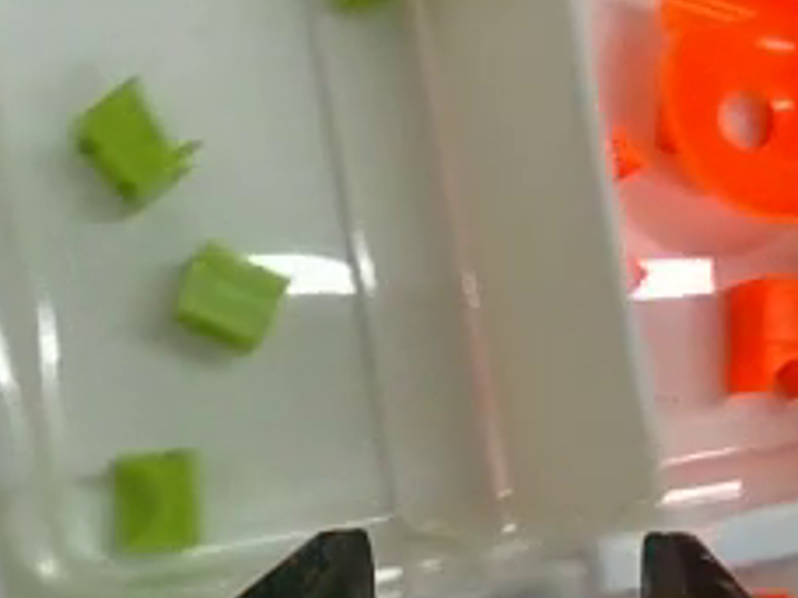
Q: In a per-half count of items, which half's total, left or right, does the green block located at (225,302) not add to?
A. left
B. right
A: B. right
Q: Turning the camera which way, left or right, would fail to move the green block located at (225,302) toward the centre of the frame?
A. left
B. right
A: B. right
